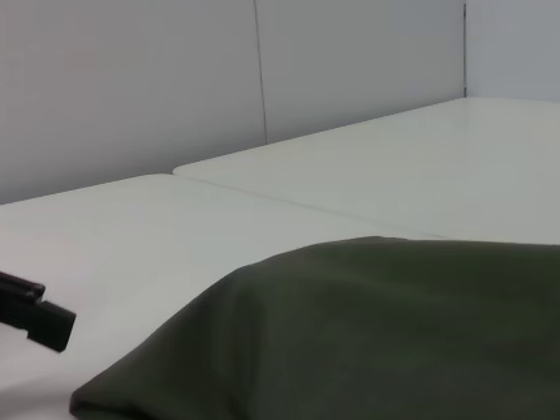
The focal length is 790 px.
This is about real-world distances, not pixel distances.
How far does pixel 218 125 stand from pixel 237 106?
4.0 cm

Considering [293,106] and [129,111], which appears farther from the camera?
[293,106]

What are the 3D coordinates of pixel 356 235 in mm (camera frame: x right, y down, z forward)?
(63, 21, 647)

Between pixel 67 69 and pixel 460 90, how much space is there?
0.67 meters

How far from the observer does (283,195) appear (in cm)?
80.4

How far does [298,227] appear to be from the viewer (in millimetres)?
688

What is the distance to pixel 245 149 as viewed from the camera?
3.597 ft

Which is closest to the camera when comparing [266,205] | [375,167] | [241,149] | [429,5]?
[266,205]

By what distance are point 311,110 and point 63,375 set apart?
75.6cm

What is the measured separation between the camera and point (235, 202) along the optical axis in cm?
79.3

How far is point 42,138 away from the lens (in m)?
0.93

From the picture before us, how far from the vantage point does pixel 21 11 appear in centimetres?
88.9

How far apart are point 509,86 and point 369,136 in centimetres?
31.9

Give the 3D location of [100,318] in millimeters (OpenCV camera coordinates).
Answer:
(-116, 71, 526)

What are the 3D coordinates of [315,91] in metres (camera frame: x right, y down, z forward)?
(0.052, -0.173, 1.146)

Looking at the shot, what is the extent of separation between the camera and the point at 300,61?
1119 millimetres

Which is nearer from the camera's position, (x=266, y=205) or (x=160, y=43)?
(x=266, y=205)

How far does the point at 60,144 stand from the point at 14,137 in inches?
2.06

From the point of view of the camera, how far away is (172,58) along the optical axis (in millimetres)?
1004

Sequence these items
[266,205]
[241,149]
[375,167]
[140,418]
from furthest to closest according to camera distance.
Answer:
[241,149], [375,167], [266,205], [140,418]

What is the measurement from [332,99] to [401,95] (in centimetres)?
14.0

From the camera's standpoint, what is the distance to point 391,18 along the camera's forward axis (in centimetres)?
120.0
